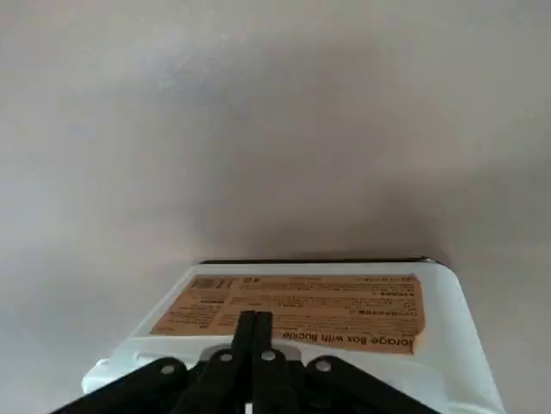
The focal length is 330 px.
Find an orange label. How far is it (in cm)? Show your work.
Pixel: (370, 312)
Edges: (164, 313), (423, 313)
Size in the image = 423 - 164 = 259 px
True size ≈ 15.1 cm
Distance from the camera = focal length × true size / size in the image = 330 × 15.1 / 259 = 19.2 cm
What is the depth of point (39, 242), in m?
0.327
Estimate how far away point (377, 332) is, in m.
0.164
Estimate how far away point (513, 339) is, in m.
0.224
